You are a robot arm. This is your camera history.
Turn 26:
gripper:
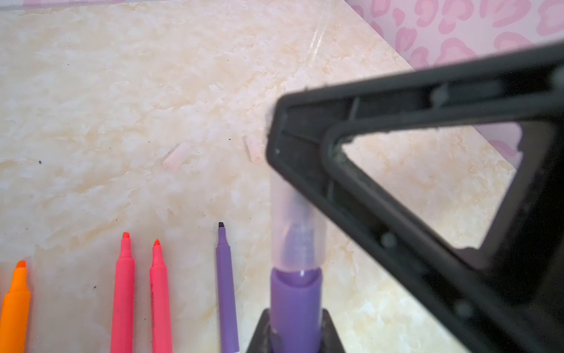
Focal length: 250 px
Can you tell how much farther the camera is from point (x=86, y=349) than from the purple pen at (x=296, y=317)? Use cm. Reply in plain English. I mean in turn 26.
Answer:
Point (x=86, y=349) sits deeper in the scene than the purple pen at (x=296, y=317), by 14.7 cm.
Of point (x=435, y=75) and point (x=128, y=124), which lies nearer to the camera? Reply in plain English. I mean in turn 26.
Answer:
Of point (x=435, y=75) and point (x=128, y=124), nearest the camera position is point (x=435, y=75).
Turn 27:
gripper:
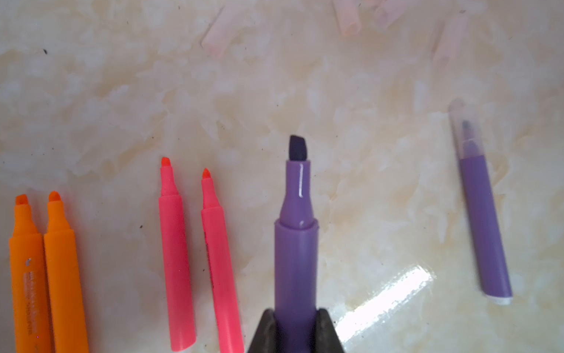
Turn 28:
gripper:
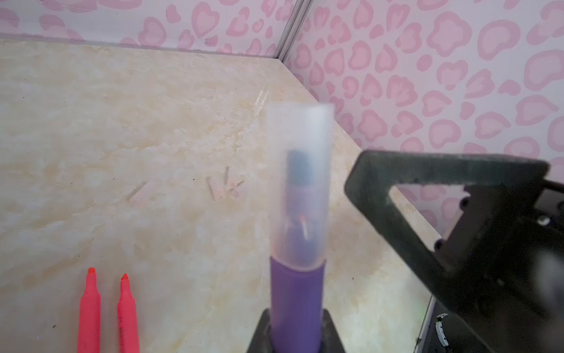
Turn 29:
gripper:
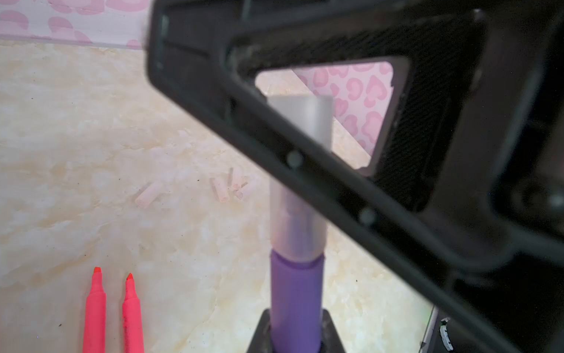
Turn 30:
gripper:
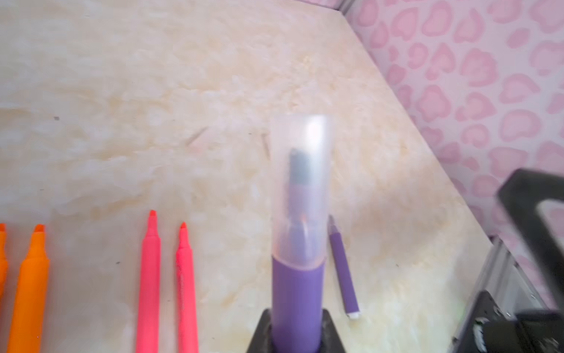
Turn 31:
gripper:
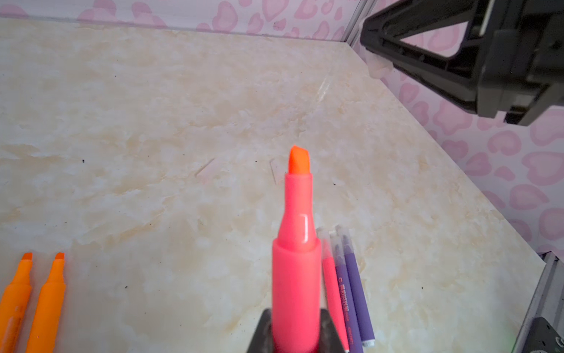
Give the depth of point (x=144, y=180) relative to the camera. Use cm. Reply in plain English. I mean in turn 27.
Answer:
Point (x=144, y=180) lies at roughly 18.6 cm from the camera.
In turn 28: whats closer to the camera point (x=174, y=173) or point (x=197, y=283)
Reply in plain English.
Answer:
Between point (x=174, y=173) and point (x=197, y=283), the lens is nearest to point (x=197, y=283).
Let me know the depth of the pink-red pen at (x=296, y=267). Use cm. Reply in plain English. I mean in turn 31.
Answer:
The image puts the pink-red pen at (x=296, y=267) at a depth of 6.7 cm.
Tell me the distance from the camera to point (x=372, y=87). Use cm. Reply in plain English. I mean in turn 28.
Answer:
In camera coordinates, point (x=372, y=87) has a depth of 70.0 cm.
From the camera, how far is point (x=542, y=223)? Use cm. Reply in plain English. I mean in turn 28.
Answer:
The camera is separated from point (x=542, y=223) by 9.7 cm.
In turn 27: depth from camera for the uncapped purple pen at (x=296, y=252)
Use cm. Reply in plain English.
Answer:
The uncapped purple pen at (x=296, y=252) has a depth from the camera of 7.7 cm.
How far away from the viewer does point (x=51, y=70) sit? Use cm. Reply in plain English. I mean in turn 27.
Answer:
The z-distance from the camera to point (x=51, y=70) is 19.6 cm.
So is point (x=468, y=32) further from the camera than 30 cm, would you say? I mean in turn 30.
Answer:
yep
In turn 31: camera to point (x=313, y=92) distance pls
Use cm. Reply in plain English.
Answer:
The distance from the camera to point (x=313, y=92) is 53.0 cm.
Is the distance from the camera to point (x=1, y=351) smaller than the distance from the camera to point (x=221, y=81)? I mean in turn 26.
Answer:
yep
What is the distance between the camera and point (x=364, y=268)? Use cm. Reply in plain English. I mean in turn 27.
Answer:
The depth of point (x=364, y=268) is 17.7 cm.
